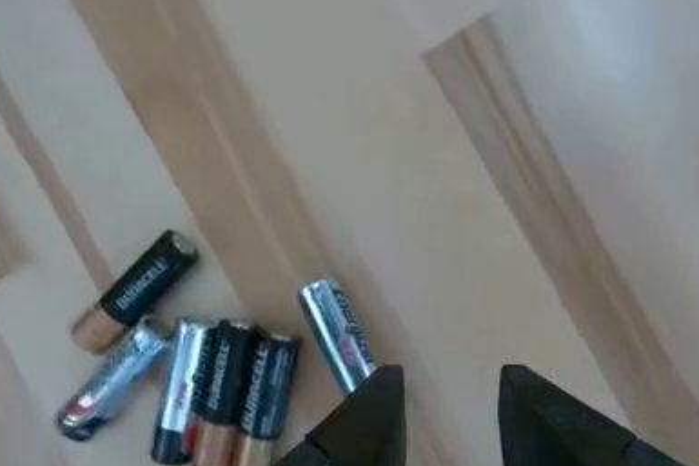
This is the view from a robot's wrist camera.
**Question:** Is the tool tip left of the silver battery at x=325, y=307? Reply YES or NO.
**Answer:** NO.

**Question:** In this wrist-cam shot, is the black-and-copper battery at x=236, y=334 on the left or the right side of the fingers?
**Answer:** Left.

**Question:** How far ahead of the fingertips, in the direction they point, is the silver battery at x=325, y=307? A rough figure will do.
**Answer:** About 7 centimetres.

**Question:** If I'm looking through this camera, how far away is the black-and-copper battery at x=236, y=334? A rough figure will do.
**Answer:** About 18 centimetres.

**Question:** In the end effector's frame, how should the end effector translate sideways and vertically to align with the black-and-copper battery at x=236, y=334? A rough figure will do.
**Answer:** 6 centimetres left and 2 centimetres down.

